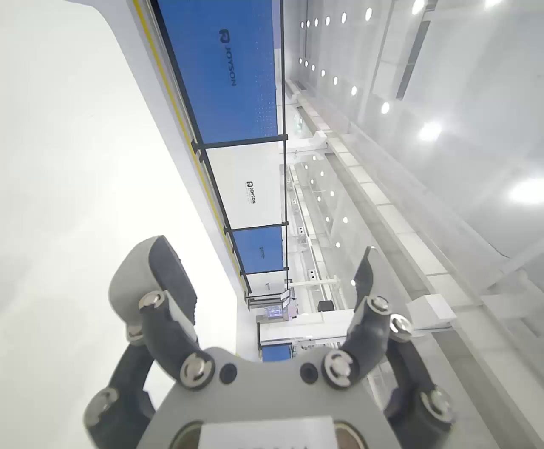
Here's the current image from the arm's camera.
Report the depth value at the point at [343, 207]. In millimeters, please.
5548

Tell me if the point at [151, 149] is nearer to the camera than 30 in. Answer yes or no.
yes

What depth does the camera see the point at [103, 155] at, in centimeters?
25.4

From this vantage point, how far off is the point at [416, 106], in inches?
132.8

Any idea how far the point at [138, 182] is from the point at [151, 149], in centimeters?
9.3

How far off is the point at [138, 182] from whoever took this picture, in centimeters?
32.0

